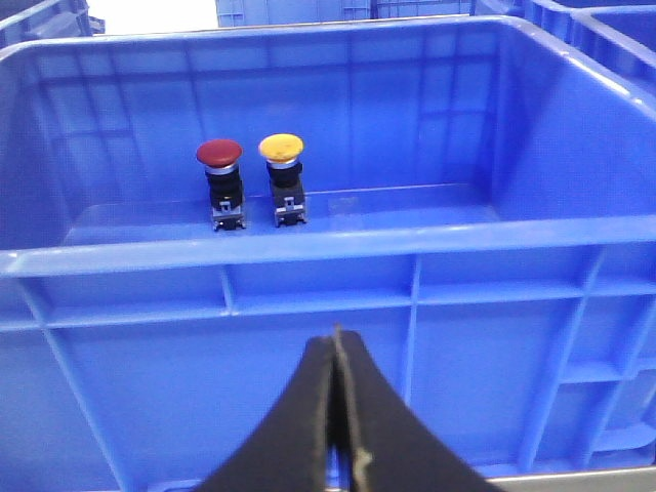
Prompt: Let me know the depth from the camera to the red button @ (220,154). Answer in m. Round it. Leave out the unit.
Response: 0.44

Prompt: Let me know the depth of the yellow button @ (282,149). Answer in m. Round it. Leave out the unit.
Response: 0.44

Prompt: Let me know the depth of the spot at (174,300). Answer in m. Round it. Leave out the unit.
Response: 0.18

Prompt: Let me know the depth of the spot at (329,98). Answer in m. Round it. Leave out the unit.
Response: 0.46

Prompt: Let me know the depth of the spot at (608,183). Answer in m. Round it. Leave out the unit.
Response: 0.29

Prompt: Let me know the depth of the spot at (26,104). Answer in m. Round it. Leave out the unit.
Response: 0.42

